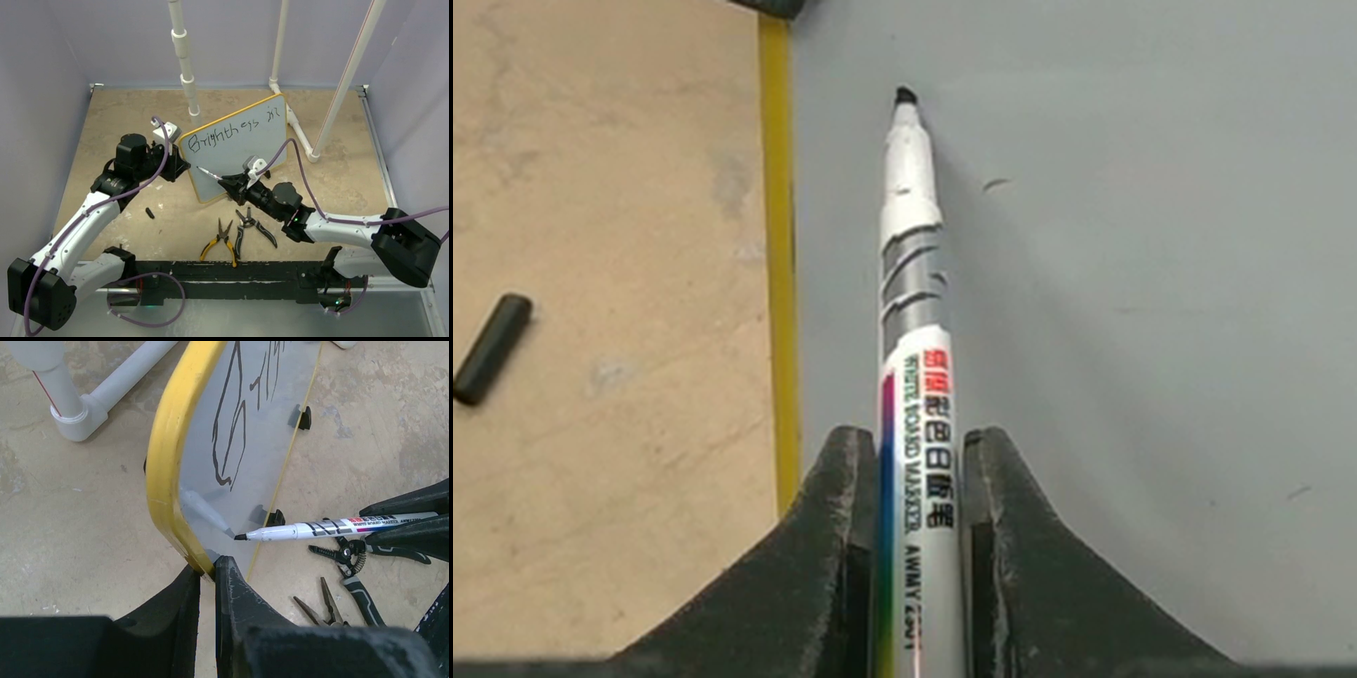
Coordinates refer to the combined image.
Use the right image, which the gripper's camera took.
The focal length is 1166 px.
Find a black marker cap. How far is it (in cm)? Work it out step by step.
Position in the image: (489, 352)
Endpoints: (461, 402), (523, 296)
Span in the image = sqrt((523 - 461)^2 + (402 - 296)^2) = 123 px
True span ≈ 4.3 cm
Depth = focal length * true span / span in the image = 1166 * 4.3 / 123 = 40.8 cm
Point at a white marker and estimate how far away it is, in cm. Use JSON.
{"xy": [916, 274], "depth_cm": 16.8}
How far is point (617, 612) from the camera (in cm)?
33.5
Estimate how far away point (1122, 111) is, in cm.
19.3
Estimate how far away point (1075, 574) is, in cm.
9.5
